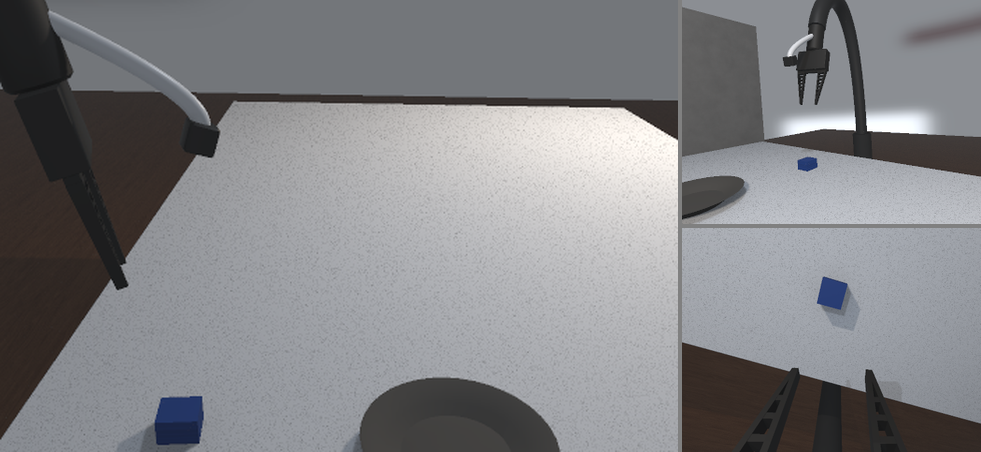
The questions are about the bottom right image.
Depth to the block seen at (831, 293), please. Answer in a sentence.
The depth of the block seen at (831, 293) is 239 millimetres.
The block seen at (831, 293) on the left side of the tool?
Yes.
